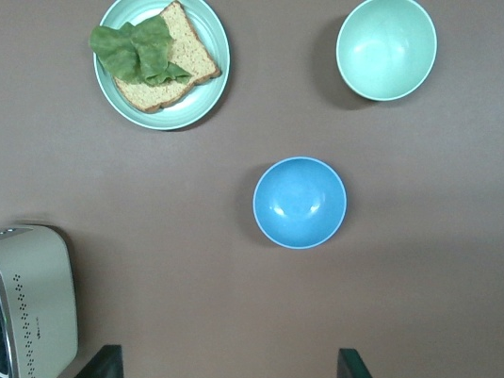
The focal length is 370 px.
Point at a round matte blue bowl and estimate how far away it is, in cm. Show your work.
Position in the image: (300, 200)
Endpoints: (253, 202), (346, 202)
Size in the image = 346 − 253 = 93 px
Actual size ≈ 13.5 cm
Distance = focal length × actual size ÷ size in the image = 370 × 13.5 ÷ 93 = 53.7 cm
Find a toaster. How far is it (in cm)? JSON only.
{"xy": [12, 315], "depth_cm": 45.6}
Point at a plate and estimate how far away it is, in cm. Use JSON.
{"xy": [201, 99], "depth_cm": 55.5}
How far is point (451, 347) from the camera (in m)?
0.62
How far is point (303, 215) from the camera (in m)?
0.58
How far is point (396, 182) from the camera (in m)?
0.58
